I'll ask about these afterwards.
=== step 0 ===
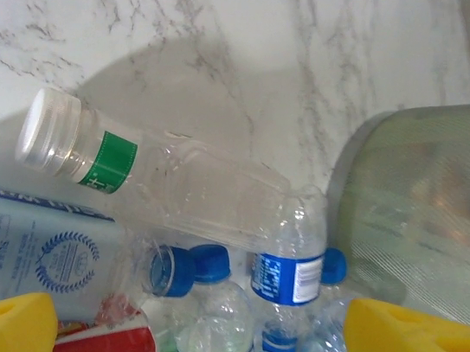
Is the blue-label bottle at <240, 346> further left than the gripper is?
nope
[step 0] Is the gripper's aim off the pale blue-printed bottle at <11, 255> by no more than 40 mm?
nope
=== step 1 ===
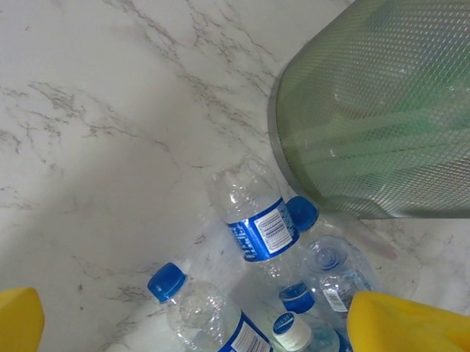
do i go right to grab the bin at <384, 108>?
yep
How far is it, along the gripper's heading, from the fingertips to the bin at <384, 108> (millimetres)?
around 174 mm
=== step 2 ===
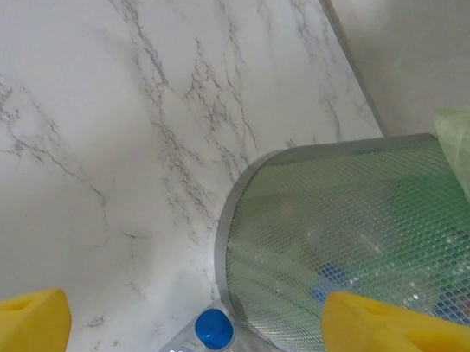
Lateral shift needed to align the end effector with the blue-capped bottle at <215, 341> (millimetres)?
16 mm to the right
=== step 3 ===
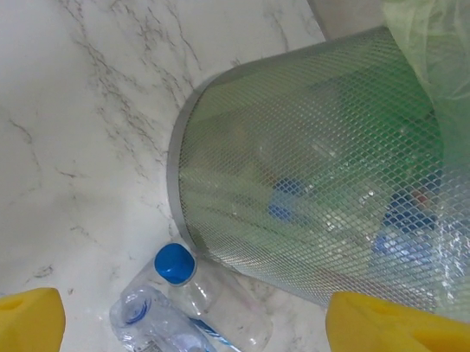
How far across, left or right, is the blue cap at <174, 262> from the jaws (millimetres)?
18 mm to the left
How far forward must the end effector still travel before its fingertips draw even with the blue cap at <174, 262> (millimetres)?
around 147 mm
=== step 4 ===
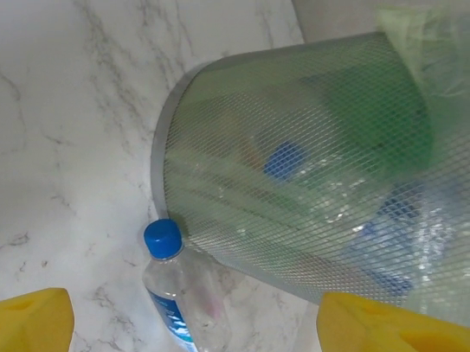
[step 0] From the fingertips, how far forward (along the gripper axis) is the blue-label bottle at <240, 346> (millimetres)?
around 87 mm
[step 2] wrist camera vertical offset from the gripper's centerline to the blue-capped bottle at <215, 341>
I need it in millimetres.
172 mm down
